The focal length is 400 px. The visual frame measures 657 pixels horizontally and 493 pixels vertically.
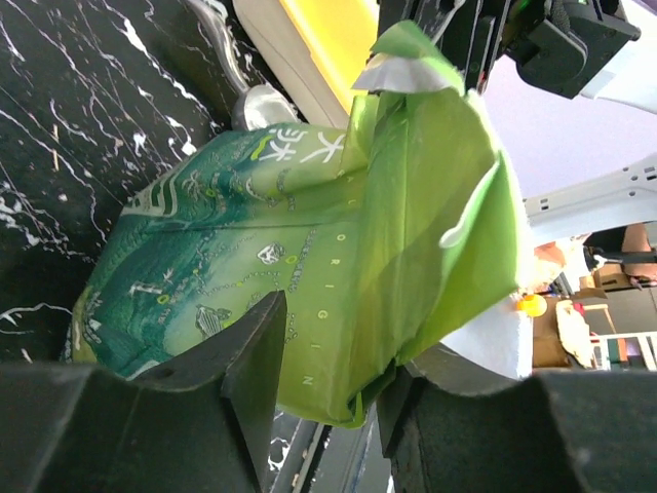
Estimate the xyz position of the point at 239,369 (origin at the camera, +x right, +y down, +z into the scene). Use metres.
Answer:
(-0.018, 0.023, 0.078)

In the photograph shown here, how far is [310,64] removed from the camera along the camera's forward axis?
43.7 cm

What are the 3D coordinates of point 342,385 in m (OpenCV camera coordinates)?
(0.004, 0.045, 0.132)

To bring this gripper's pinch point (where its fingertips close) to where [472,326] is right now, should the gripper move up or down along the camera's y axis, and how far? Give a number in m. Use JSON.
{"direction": "down", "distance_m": 0.126}

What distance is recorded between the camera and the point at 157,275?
20.1 cm

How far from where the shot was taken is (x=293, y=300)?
0.531ft

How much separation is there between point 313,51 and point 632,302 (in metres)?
5.485

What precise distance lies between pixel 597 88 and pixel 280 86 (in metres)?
0.335

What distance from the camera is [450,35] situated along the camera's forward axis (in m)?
0.221

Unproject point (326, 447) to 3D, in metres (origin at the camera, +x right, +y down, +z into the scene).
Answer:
(-0.003, 0.207, 0.418)

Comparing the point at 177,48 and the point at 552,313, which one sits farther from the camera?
the point at 552,313

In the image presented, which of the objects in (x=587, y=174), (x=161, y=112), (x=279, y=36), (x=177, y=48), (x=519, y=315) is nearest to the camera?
(x=161, y=112)

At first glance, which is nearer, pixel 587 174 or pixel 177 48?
pixel 177 48

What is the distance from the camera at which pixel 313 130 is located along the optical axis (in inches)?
9.01

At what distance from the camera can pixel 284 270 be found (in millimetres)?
175

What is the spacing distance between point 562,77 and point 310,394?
0.298 metres

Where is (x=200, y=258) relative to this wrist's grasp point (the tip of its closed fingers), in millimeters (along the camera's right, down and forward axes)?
(-62, -15, 49)

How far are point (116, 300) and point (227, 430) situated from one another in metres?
0.159

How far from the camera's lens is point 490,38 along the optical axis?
22.0 cm

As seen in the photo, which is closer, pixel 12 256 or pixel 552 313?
pixel 12 256

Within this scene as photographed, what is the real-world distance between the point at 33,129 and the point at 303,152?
0.209m

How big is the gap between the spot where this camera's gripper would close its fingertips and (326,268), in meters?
0.020

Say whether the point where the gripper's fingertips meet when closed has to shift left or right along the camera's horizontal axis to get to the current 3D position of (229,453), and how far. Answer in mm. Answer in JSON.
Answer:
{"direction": "left", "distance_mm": 17}

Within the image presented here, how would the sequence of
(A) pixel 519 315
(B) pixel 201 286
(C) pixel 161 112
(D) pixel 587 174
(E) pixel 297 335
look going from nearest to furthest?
(E) pixel 297 335
(B) pixel 201 286
(C) pixel 161 112
(D) pixel 587 174
(A) pixel 519 315

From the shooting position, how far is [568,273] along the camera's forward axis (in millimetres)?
1374

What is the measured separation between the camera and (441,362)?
85mm

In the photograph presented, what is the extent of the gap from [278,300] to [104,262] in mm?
151
